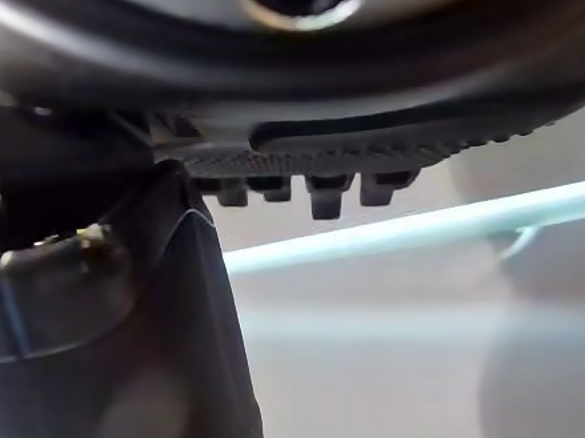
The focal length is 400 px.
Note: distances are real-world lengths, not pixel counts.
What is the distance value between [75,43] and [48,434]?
0.190ft

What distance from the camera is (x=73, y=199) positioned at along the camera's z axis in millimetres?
65

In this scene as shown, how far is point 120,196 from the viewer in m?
0.065

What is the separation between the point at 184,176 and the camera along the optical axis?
7.6cm

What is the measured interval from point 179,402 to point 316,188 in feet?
0.199

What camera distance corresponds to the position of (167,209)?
68 millimetres

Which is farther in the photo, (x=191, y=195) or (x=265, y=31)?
(x=191, y=195)

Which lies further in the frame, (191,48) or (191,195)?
(191,195)

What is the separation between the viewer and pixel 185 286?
7.0cm

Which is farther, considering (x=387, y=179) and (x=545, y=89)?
(x=387, y=179)

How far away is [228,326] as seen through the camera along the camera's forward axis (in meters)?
0.084

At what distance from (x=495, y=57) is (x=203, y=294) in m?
0.058

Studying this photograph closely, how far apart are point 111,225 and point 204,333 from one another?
0.096 feet

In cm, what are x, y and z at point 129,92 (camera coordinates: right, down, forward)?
(-2.3, -1.8, 5.6)

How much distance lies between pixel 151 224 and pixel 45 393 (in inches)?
1.18

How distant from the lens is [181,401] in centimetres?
6.7

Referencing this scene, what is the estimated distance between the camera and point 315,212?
0.127 meters

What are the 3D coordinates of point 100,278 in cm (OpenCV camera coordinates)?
(-2.6, 0.8, 5.3)

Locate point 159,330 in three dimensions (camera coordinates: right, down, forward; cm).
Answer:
(-2.1, 1.8, 6.2)

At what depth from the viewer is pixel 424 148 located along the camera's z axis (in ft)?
0.243
